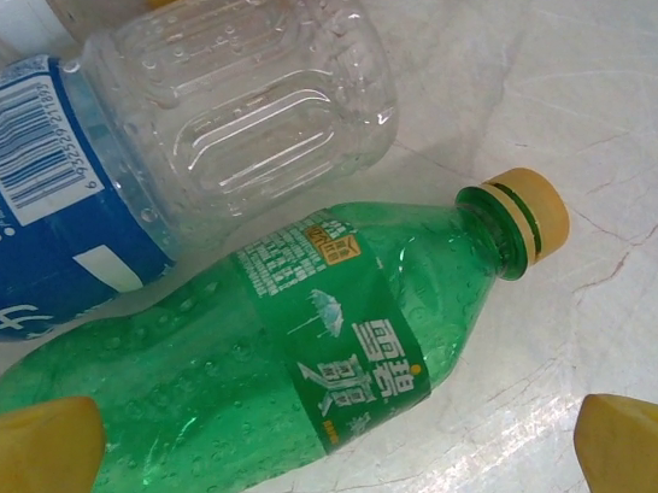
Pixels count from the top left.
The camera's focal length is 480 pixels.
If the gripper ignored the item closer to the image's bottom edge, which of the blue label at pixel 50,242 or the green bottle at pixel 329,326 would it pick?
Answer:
the blue label
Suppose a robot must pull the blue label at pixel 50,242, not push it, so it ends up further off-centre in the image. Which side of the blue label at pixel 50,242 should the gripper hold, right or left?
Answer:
left
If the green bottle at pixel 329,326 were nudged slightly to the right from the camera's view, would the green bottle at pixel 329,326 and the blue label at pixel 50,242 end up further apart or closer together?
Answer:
further apart
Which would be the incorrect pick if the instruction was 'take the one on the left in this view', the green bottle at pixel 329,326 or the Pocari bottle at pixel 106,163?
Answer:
the green bottle
